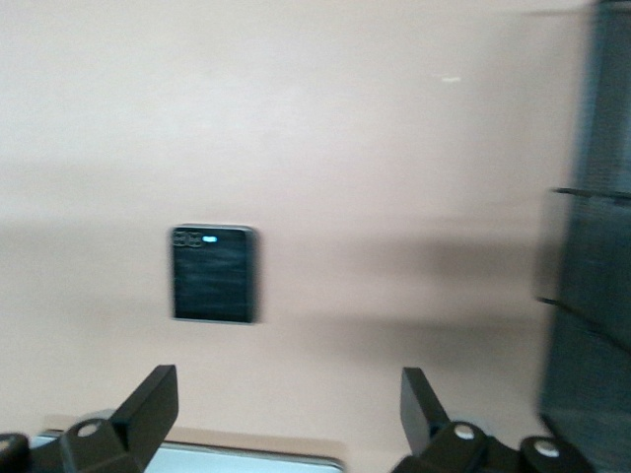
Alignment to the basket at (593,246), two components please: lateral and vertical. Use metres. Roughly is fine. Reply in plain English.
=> 0.22 metres to the right and 0.04 metres up, then it's aligned.
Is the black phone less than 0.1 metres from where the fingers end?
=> No
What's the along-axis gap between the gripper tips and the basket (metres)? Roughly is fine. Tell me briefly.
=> Around 0.13 metres to go.
